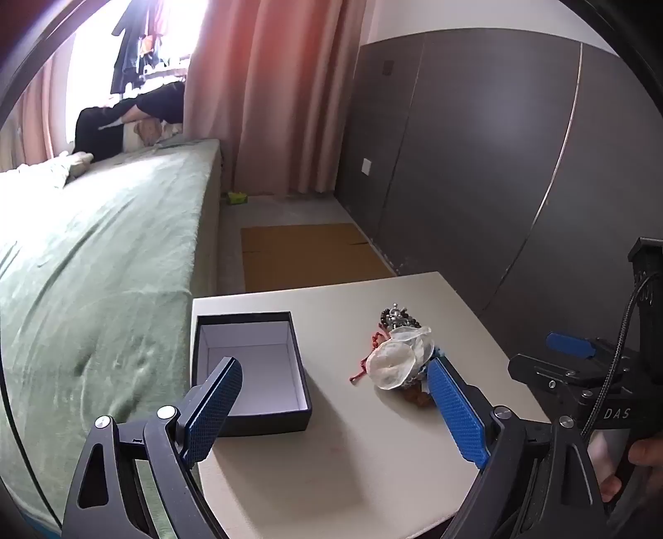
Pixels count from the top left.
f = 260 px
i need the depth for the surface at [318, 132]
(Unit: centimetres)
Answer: 140.5
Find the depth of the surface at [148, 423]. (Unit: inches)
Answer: 2.3
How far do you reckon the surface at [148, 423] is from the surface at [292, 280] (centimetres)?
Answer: 101.2
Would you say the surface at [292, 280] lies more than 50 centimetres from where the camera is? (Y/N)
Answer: Y
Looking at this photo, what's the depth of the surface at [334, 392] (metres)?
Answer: 0.268
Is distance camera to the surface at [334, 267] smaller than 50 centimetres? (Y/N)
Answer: N
